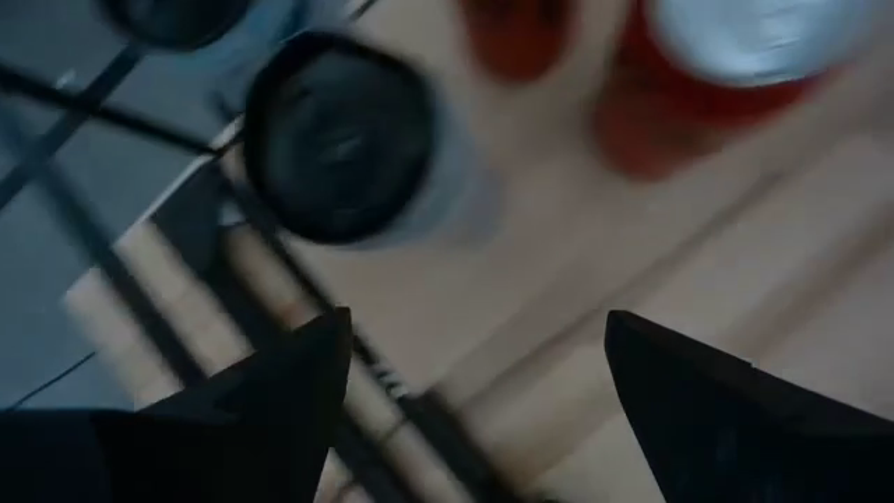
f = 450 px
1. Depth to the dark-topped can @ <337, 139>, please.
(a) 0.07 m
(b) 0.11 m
(b)
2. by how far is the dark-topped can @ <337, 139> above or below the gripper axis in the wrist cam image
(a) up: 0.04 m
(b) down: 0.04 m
(a)
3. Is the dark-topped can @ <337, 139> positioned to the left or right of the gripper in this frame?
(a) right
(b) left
(b)
